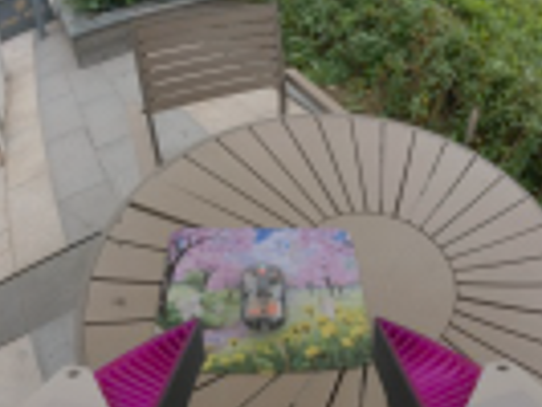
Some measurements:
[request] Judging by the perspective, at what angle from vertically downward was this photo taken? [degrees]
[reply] 43
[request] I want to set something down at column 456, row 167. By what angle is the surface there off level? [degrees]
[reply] 0
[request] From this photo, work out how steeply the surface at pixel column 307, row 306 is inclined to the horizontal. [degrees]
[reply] 1
